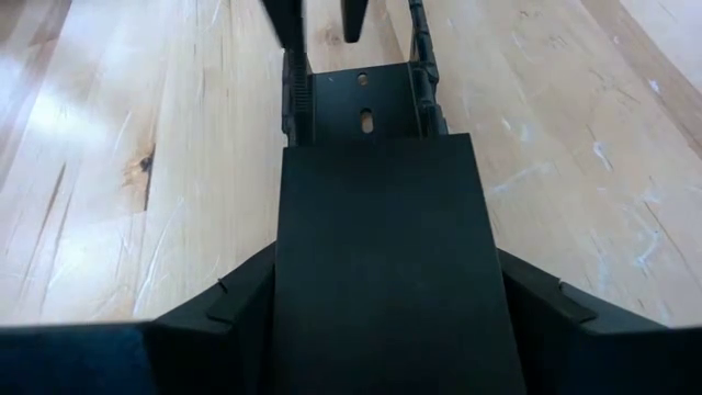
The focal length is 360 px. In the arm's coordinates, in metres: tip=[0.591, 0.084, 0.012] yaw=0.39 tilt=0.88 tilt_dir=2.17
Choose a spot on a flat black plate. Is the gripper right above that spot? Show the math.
Flat black plate: at (377, 219)
Spot straight below the gripper: (383, 257)
Offset right in the picture ≈ 0.003 m
Offset up in the picture ≈ -0.001 m
Picture right, in the arm's axes = (cos(yaw), sin(yaw)) = (cos(0.39), sin(0.39)) = (0.925, 0.380)
Picture up, in the arm's axes = (-sin(yaw), cos(yaw)) = (-0.380, 0.925)
Move = offset right · picture right + offset up · picture up = 0.003 · (0.925, 0.380) + (-0.001) · (-0.380, 0.925) = (0.003, 0.000) m
Target = tip + move = (0.591, 0.084) + (0.003, 0.000) = (0.594, 0.084) m
Length of the move = √(0.003² + 0.000²) = 0.003 m
Lined up (within 0.02 m)? 0.003 < 0.02, so yes
